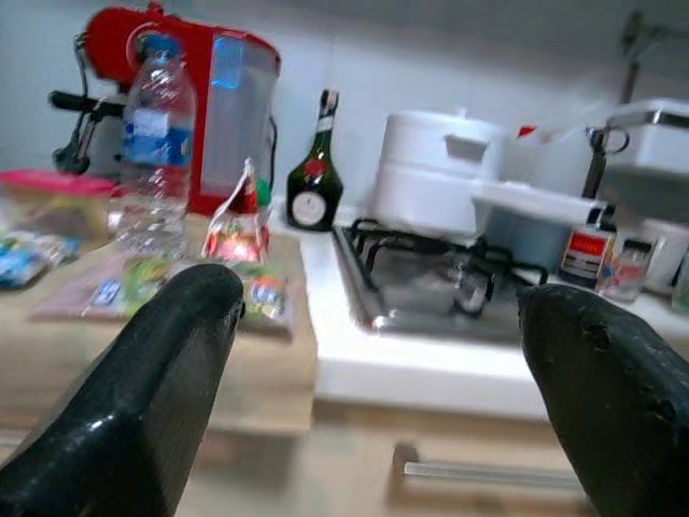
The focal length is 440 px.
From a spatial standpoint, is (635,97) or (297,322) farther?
(635,97)

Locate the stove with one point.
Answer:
(441, 285)

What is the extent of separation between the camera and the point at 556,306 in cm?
8.6

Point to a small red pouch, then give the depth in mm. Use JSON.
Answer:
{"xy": [238, 228], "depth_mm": 421}

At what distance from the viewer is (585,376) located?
7.6 cm

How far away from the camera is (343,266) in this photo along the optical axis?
558mm

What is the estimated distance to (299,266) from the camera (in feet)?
1.708

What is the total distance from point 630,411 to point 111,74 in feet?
2.225

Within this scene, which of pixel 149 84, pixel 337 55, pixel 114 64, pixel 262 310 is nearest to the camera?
pixel 262 310

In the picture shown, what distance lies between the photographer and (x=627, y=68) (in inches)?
32.94

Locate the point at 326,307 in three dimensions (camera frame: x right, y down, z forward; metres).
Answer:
(-0.016, 0.051, 0.402)

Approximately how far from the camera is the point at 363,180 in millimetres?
845

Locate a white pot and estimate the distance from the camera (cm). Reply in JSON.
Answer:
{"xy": [448, 170], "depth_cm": 60.4}

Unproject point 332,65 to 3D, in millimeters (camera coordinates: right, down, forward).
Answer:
(-22, -346, 808)

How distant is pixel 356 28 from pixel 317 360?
70.1 centimetres

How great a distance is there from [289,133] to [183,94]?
0.430 meters

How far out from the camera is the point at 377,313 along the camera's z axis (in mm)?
370

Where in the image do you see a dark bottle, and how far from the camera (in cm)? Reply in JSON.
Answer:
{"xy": [315, 166], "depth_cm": 73.4}

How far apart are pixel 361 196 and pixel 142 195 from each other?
1.653 ft

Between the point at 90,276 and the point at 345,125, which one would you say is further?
the point at 345,125

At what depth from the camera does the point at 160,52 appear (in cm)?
39.1
